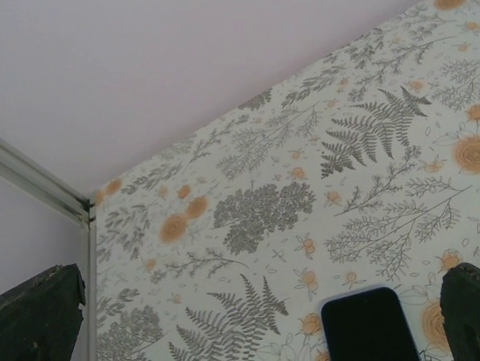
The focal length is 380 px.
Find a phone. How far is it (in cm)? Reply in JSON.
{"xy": [367, 330], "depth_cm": 32.9}
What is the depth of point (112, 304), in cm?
46.2
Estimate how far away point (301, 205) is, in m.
0.437
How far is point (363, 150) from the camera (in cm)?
44.7
